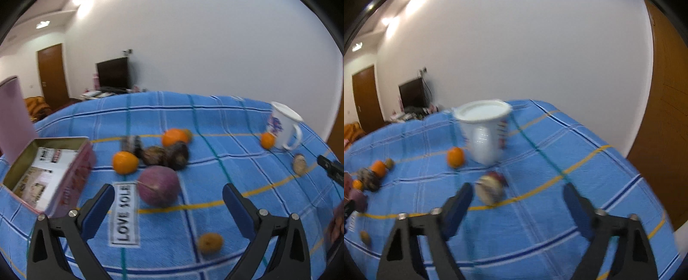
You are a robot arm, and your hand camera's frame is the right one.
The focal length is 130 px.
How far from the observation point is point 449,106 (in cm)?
141.3

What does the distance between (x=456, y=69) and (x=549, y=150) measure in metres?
1.415

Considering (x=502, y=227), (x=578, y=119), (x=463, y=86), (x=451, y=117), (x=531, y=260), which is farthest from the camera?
(x=463, y=86)

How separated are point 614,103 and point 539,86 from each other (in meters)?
0.680

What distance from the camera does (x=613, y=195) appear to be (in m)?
0.133

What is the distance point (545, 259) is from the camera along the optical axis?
10.8 cm

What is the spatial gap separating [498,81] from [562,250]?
1.235 m

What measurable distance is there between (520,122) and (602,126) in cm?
102.7

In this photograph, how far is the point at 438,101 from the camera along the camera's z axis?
4.643 ft

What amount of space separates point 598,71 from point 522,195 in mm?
1094

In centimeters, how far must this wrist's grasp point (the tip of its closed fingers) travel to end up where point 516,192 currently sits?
6.9

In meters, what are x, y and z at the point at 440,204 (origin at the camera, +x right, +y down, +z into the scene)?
(-0.115, 0.084, 0.162)

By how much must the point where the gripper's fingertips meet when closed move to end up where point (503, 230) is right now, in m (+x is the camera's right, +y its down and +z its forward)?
(-0.019, 0.066, 0.011)

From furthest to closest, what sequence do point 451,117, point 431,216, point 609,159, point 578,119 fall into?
point 578,119, point 451,117, point 609,159, point 431,216

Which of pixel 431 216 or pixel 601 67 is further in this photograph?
pixel 601 67

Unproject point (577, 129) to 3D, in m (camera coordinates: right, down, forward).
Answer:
(0.117, -0.038, 0.237)

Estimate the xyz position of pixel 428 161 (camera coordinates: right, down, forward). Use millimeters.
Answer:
(-197, 29, 244)

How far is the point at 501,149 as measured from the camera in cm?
24.0

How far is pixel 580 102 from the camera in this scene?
0.963 metres

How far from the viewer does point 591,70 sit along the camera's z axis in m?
0.789

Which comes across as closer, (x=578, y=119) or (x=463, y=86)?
(x=578, y=119)

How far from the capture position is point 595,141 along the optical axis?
7.90 inches

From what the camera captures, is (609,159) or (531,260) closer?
(531,260)

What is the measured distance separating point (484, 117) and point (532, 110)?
0.177m

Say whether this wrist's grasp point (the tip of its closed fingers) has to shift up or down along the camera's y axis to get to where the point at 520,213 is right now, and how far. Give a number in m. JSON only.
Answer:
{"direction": "down", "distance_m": 0.051}

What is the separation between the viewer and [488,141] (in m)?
0.185

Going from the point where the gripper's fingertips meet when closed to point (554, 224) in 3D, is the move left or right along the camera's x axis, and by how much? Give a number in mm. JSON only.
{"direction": "right", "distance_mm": 47}
